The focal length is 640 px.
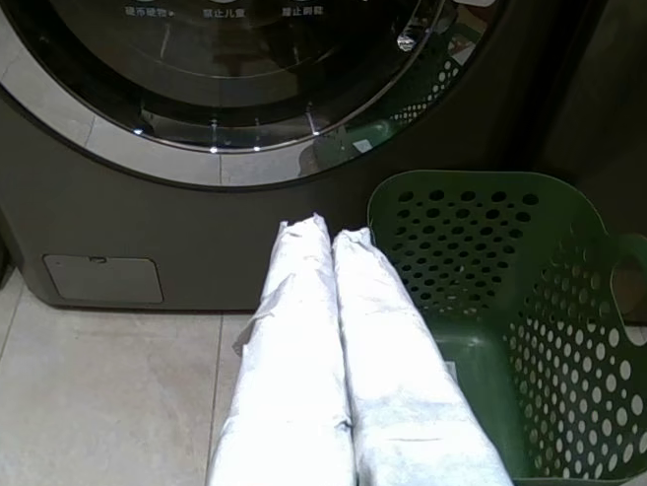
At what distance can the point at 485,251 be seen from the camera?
85.8cm

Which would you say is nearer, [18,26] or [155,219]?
[18,26]

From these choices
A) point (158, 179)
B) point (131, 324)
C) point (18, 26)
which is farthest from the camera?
point (131, 324)

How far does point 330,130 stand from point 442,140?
14.1 centimetres

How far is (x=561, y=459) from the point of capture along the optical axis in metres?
0.78

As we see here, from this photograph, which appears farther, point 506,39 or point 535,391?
point 535,391

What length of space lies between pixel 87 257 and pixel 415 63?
0.51 metres

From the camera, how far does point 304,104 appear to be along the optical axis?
0.72 metres

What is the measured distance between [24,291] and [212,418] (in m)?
0.39

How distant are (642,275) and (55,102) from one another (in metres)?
0.64

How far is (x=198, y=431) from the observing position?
34.84 inches

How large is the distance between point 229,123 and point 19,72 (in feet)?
0.74

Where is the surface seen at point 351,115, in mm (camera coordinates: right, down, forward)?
(27, -139, 719)

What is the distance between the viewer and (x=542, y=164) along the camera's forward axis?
0.81 m

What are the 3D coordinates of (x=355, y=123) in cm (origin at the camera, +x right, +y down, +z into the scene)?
(3.1, -13.1, 72.6)

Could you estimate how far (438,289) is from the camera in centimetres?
91.5

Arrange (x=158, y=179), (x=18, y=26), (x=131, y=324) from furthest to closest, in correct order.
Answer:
(x=131, y=324) > (x=158, y=179) > (x=18, y=26)

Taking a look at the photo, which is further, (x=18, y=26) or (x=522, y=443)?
(x=522, y=443)

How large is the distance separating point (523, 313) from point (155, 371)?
539 millimetres

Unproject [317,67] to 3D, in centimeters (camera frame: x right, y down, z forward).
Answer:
(-1.0, -18.2, 68.2)

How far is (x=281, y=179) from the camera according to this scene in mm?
765

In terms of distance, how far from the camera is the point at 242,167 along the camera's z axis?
0.74 m

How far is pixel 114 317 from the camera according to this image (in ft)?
3.25
